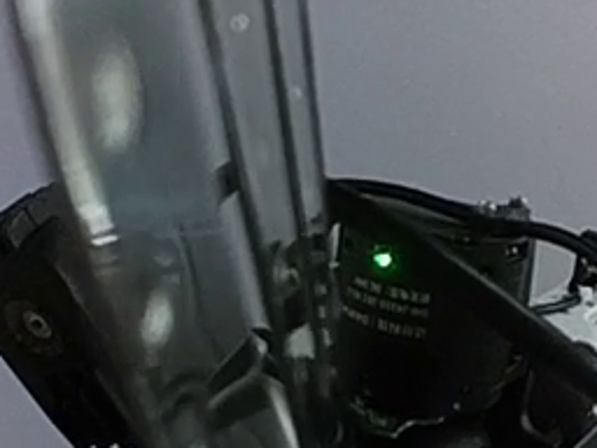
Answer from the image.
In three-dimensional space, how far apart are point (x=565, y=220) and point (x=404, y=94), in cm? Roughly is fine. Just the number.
20
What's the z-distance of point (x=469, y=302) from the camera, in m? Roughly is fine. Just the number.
0.21
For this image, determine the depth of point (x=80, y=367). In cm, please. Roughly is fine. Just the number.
16
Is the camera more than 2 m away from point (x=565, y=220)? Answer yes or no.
no
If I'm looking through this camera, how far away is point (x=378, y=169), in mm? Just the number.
779
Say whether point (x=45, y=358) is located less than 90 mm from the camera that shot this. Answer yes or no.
no
